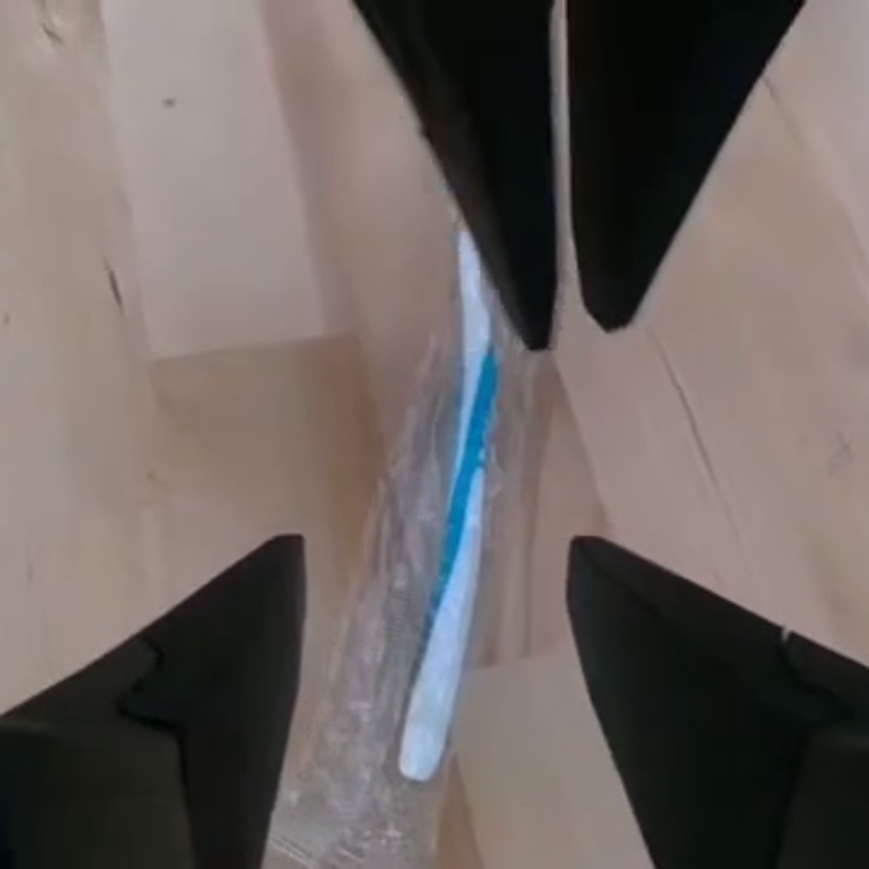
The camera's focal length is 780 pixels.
Q: What about the toothbrush located at (430, 701), within 9.1 centimeters of the jaw tips?
A: yep
